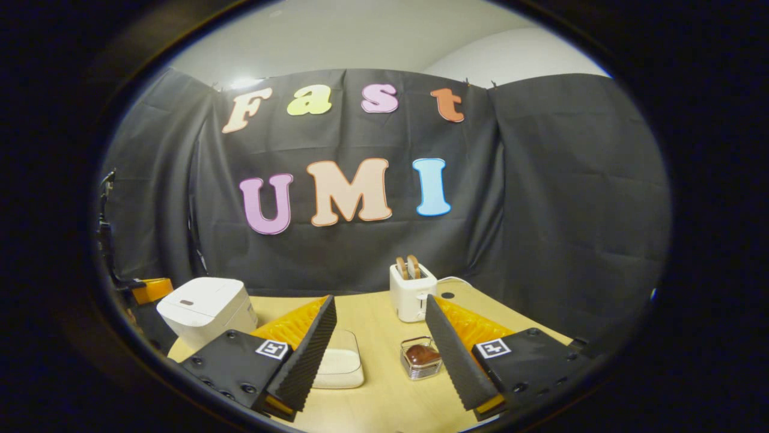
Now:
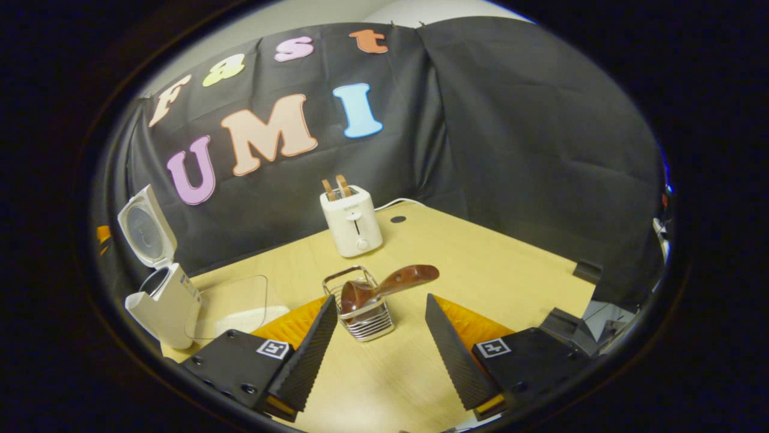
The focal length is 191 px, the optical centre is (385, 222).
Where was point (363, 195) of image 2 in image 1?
[431, 279]
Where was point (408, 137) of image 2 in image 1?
[470, 220]
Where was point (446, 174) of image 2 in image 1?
[494, 255]
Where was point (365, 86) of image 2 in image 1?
[441, 163]
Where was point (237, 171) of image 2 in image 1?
[315, 220]
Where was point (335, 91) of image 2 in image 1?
[415, 163]
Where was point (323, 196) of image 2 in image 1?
[394, 270]
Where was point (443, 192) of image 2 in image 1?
[487, 272]
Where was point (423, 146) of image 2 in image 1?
[480, 229]
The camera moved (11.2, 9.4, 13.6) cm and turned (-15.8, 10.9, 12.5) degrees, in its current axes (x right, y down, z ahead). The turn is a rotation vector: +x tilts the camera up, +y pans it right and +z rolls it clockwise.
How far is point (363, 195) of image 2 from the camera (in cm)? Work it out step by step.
Match in image 1: (431, 279)
Lens distortion: too large to triangulate
Estimated depth: about 46.2 cm
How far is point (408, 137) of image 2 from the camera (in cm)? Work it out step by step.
Match in image 1: (470, 220)
Lens distortion: too large to triangulate
Estimated depth: about 76.7 cm
